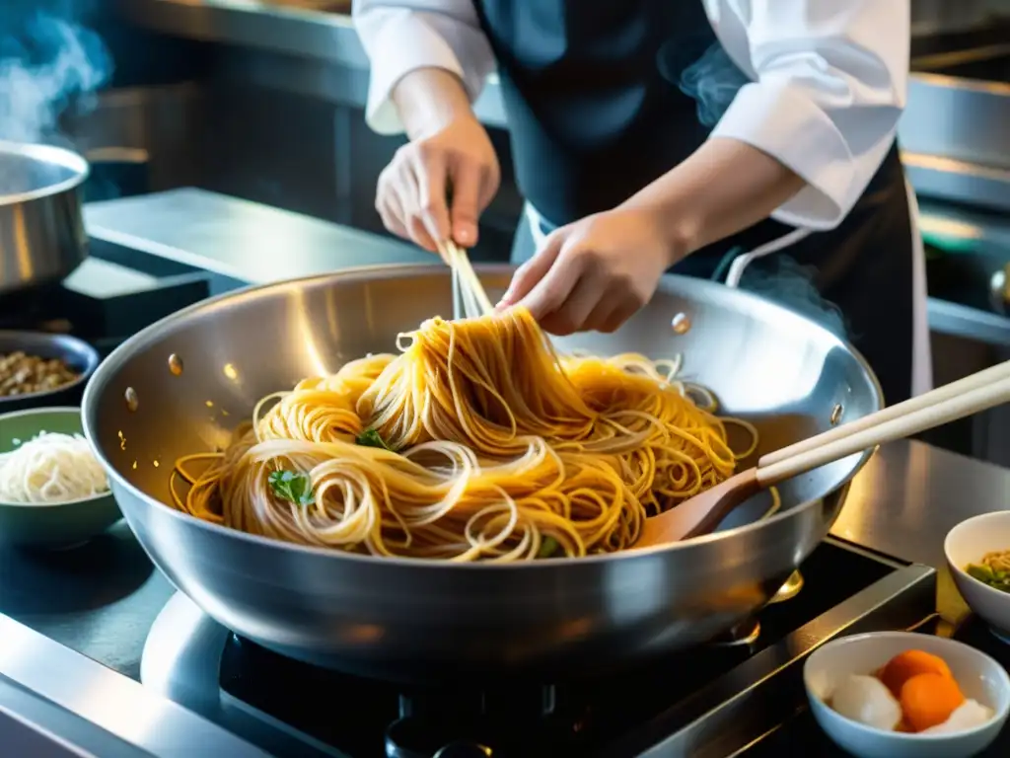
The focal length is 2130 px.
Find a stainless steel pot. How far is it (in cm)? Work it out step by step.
Position in the image: (442, 593)
Opposite edges: (102, 460), (841, 496)
Size in the image = √((841 - 102)² + (496 - 460)²) = 740 px
Physical size ≈ 46.0 cm
Depth = focal length × physical size / size in the image = 2130 × 46.0 / 740 = 132.4 cm
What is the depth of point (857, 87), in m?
1.732
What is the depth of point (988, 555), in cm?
149.4
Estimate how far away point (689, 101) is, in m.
1.976
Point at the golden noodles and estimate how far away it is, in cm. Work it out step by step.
Position in the image: (467, 451)
Opposite edges: (176, 471), (754, 430)
Size in the image = √((754 - 176)² + (471 - 430)²) = 579 px
Physical size ≈ 42.8 cm
Depth = focal length × physical size / size in the image = 2130 × 42.8 / 579 = 157.5 cm
